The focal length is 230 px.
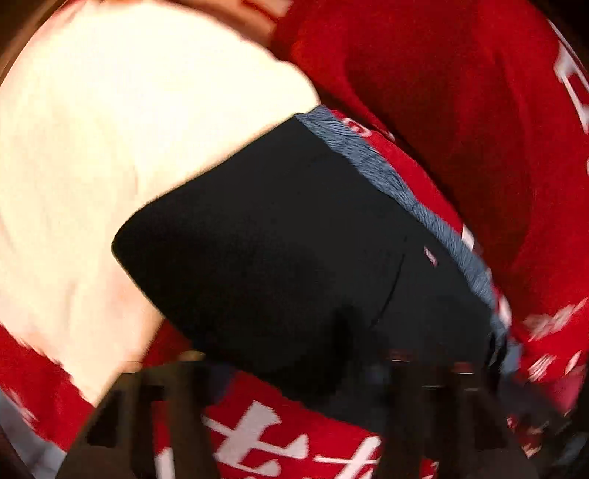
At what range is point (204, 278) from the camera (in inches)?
4.31

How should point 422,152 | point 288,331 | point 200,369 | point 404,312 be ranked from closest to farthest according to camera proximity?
point 200,369
point 288,331
point 404,312
point 422,152

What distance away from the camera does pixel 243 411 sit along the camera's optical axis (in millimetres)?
107

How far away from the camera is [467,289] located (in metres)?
0.19

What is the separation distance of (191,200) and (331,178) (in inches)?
3.71

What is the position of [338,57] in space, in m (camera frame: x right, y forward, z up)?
(0.042, 0.165, 0.175)

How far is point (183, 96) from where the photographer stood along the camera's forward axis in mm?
133

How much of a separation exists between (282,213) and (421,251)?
0.12 metres

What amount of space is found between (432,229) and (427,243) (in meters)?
0.02

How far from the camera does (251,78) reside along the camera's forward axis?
0.16 meters

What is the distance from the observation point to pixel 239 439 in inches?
3.94

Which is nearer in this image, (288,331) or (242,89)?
(288,331)

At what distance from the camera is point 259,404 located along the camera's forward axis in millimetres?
112

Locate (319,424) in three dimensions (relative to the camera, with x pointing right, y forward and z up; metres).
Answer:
(0.017, 0.120, -0.128)

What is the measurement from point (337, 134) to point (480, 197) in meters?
0.19

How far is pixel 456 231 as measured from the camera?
0.24 meters

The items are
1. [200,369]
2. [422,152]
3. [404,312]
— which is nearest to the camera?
[200,369]

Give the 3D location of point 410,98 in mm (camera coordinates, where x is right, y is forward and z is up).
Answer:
(111, 168, 137)

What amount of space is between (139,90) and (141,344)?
181 millimetres

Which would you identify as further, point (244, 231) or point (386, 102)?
point (386, 102)

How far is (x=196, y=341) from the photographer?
0.333 ft

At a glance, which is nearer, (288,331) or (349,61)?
(288,331)

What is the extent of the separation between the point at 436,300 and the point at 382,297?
2.65 inches
